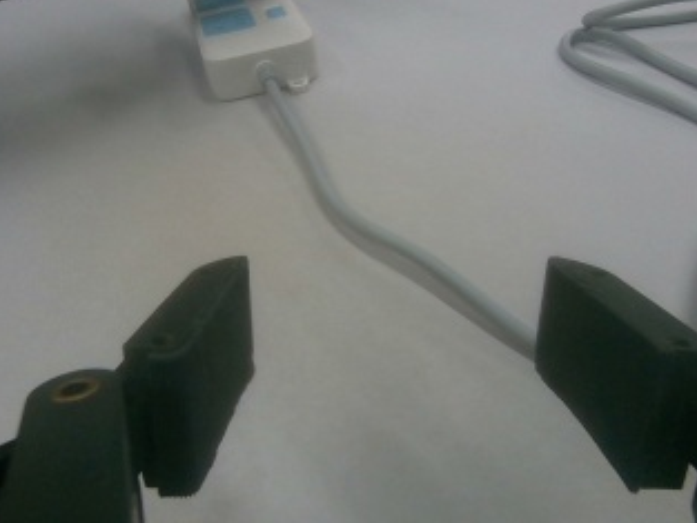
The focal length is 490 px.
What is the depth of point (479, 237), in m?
0.217
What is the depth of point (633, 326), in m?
0.075
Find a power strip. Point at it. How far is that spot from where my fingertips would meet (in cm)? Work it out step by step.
Where the fingertips would meet: at (391, 292), depth ≈ 11.2 cm
Power strip: at (250, 27), depth ≈ 30.2 cm
Forward = object depth − fingertip depth = 30.2 − 11.2 = 19.0 cm
Right of the fingertips ≈ -7.3 cm
Down from the fingertips ≈ -15.3 cm
Distance = √(forward² + right² + down²) = √(19.0² + (-7.3)² + (-15.3)²) = 25.5 cm
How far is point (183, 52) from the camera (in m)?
0.348
